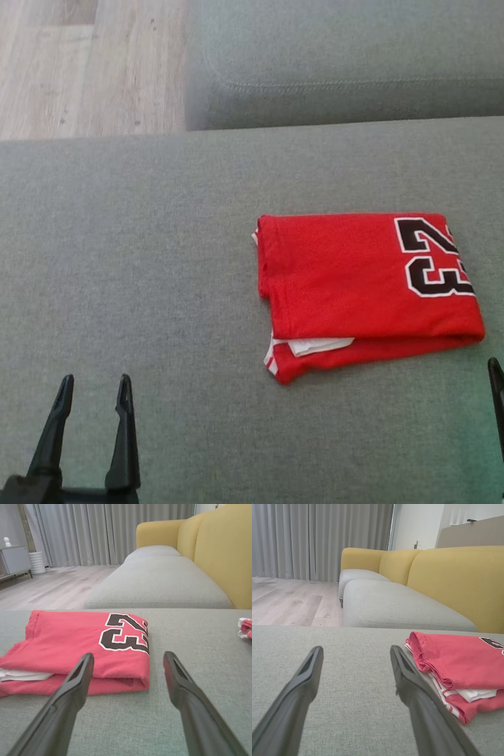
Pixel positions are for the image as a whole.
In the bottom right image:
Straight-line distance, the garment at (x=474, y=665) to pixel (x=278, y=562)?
roughly 3.81 meters
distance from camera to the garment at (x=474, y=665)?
roughly 0.29 meters
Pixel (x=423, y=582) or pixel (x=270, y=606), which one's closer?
pixel (x=423, y=582)
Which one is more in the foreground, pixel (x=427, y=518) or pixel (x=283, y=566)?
pixel (x=427, y=518)
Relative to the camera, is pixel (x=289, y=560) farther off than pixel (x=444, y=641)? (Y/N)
Y
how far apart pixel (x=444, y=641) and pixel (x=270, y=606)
roughly 1.81 meters
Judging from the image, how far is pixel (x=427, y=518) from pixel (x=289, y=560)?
roughly 2.58 meters
